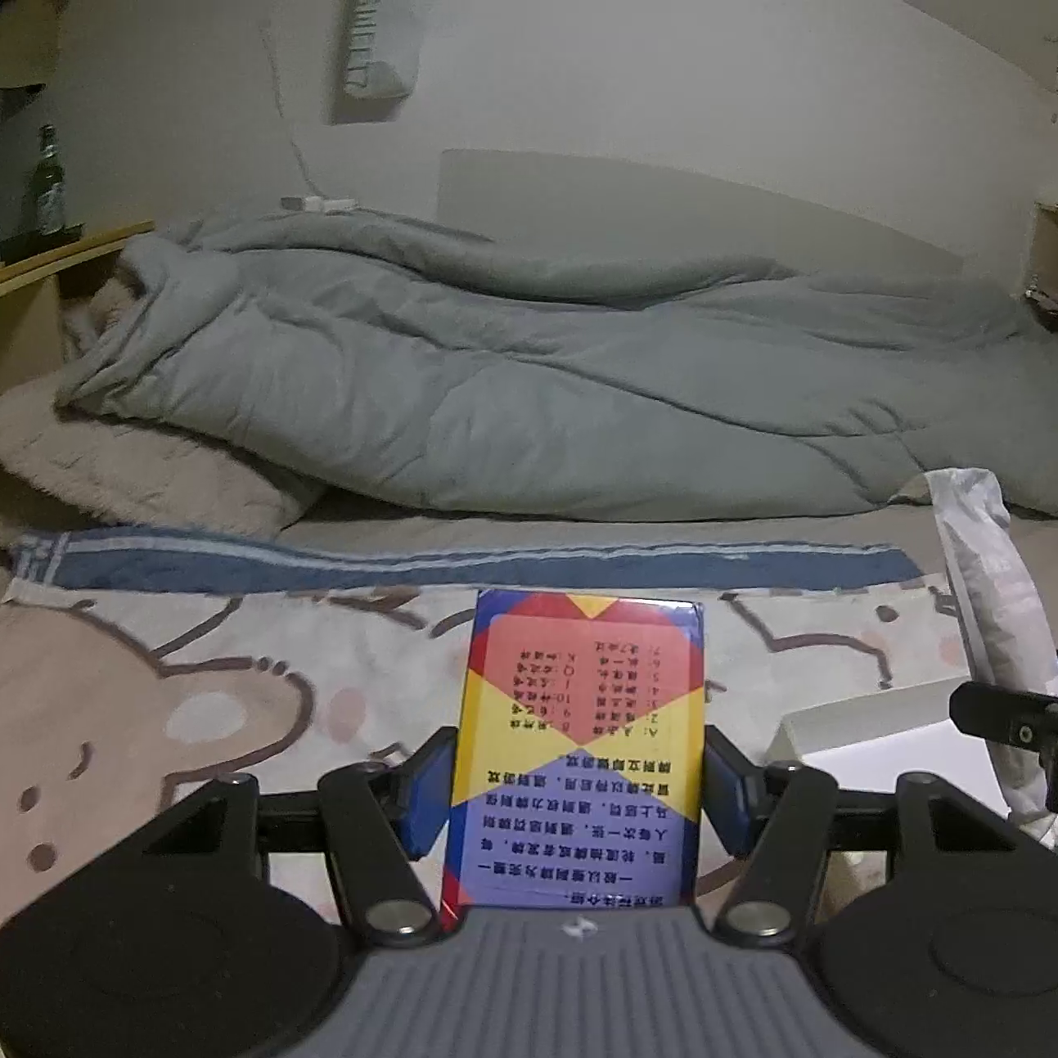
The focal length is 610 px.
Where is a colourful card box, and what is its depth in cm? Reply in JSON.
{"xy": [577, 777], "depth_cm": 13.1}
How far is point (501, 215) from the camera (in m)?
0.950
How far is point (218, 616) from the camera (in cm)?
45.8
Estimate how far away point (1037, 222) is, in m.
1.008
